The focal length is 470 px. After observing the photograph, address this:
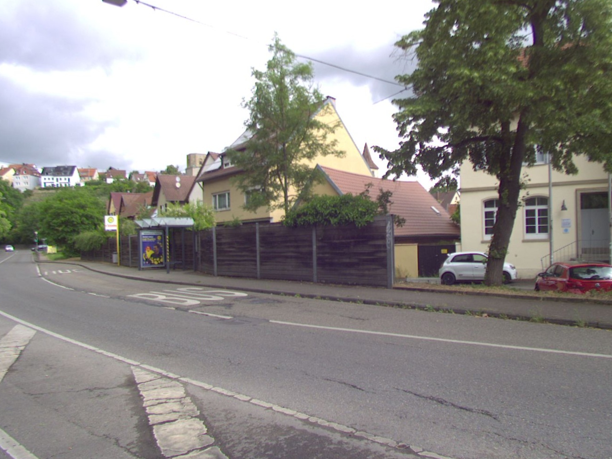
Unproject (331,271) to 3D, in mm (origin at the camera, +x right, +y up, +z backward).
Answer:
(815, -1304, -14885)

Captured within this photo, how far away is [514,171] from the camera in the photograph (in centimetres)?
1316

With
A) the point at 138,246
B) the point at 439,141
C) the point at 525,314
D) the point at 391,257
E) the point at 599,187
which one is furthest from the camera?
the point at 138,246

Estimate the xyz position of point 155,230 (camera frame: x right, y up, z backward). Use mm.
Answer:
(-8126, -63, -25222)

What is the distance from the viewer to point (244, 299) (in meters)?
13.3

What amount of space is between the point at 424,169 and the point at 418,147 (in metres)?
0.86

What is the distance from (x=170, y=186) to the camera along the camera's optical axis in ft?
191

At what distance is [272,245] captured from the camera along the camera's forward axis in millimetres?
16983

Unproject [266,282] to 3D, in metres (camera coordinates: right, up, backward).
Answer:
(-1.40, -1.84, -16.61)

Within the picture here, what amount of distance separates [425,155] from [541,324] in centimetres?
837

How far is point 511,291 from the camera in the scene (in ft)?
37.8

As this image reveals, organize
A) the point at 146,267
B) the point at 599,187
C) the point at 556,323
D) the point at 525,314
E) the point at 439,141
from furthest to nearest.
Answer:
the point at 146,267, the point at 599,187, the point at 439,141, the point at 525,314, the point at 556,323

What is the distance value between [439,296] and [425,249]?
49.4 ft

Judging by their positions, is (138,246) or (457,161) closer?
(457,161)

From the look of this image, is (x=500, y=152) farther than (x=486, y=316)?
Yes

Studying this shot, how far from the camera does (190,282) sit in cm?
1764

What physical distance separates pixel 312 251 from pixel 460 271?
10143 mm

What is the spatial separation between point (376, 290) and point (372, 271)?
79 cm

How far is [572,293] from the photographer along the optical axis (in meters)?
11.0

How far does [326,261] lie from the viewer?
15.0m

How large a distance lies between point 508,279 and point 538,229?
17.8m

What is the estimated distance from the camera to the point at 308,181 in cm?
1685

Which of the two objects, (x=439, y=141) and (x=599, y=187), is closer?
(x=439, y=141)
